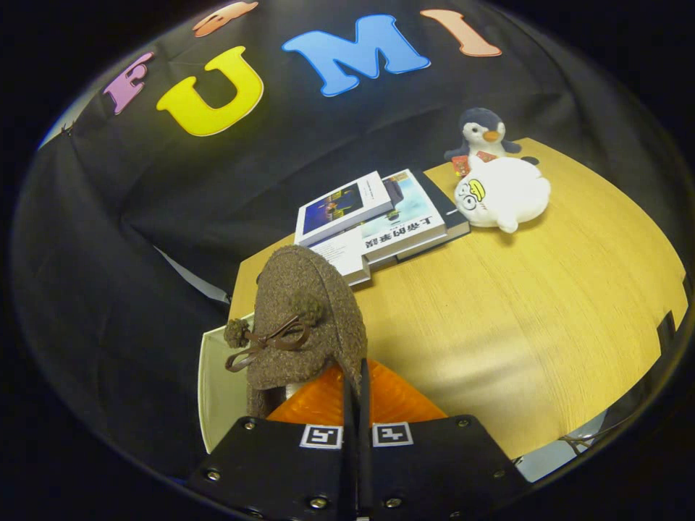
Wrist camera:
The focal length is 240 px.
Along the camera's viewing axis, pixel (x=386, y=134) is 60.5 centimeters out.
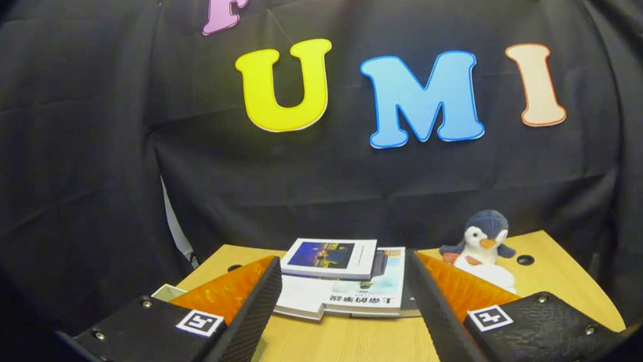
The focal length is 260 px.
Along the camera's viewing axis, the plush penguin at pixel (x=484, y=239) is 45.5 centimeters out.
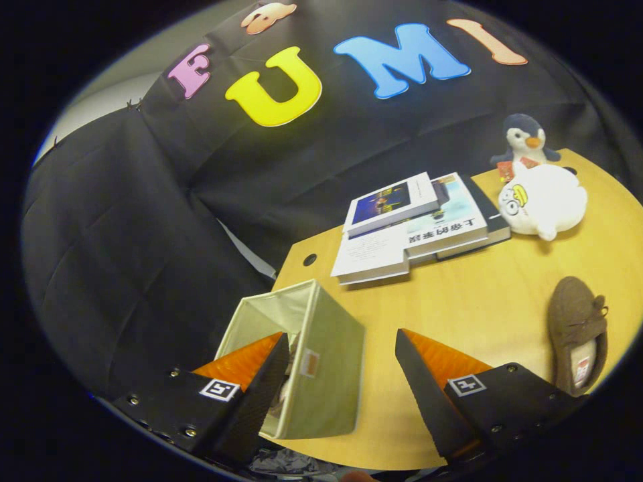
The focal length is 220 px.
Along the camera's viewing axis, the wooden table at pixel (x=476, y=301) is 27.7 centimeters out.
